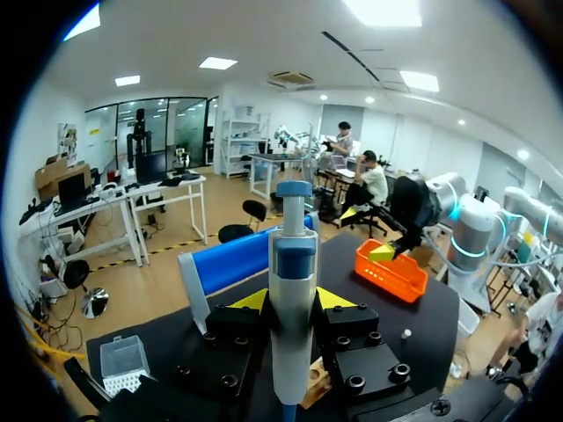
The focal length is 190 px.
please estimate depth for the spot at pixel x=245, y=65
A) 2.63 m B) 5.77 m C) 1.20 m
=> A)
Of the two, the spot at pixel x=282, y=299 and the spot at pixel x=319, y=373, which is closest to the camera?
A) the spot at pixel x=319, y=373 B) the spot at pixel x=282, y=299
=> B)
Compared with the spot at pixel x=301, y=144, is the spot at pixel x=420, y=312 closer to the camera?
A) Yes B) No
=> A)
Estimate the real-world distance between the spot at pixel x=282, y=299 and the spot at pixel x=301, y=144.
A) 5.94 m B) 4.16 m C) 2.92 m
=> C)
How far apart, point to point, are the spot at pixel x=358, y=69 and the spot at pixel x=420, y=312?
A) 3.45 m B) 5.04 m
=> A)
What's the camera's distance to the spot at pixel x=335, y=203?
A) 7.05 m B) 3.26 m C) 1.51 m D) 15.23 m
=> B)
